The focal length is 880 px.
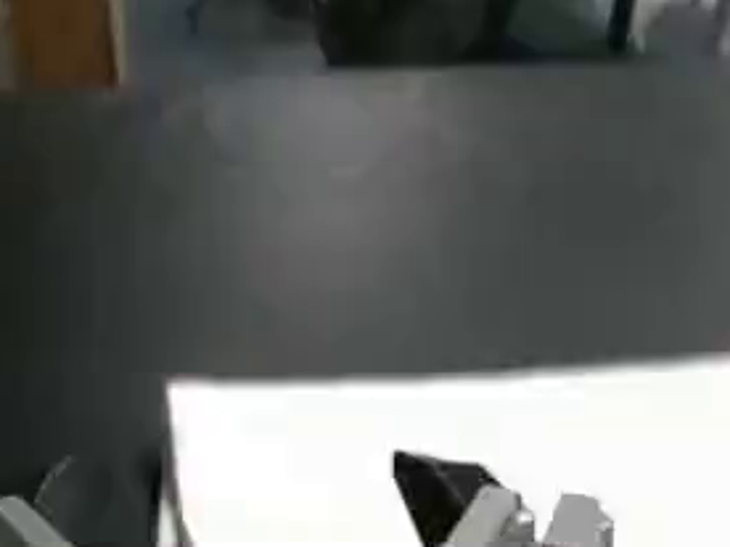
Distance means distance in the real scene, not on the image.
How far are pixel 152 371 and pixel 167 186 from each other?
16.7 centimetres

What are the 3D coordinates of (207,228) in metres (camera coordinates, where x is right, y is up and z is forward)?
(-0.086, 0.024, 0.468)

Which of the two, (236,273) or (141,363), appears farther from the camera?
(236,273)

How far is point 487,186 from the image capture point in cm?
52.7

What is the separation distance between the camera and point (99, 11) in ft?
3.423

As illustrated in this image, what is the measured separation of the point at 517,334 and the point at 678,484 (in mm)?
100

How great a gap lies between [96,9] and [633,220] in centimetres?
77.9

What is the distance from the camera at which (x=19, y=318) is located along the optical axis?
0.388m

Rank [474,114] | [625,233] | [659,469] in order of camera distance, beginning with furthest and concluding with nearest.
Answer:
[474,114]
[625,233]
[659,469]

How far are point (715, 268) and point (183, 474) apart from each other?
289 millimetres

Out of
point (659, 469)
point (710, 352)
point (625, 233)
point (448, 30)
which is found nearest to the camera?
point (659, 469)

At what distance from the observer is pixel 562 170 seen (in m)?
0.551

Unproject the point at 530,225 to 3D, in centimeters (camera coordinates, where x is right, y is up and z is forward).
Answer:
(8.6, 2.6, 49.3)

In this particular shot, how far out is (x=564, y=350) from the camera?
15.96 inches

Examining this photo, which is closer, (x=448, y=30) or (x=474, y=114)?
(x=474, y=114)

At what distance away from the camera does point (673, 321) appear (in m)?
0.428

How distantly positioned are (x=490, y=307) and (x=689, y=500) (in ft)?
0.418

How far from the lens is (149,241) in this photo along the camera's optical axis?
45.4 centimetres

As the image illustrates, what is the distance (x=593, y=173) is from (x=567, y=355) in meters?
0.182

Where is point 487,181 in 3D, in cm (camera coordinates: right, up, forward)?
(6.9, 5.4, 53.4)

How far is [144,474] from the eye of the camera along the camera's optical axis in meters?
0.320

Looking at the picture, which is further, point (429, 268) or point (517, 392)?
point (429, 268)

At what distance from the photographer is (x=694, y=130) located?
1.982ft
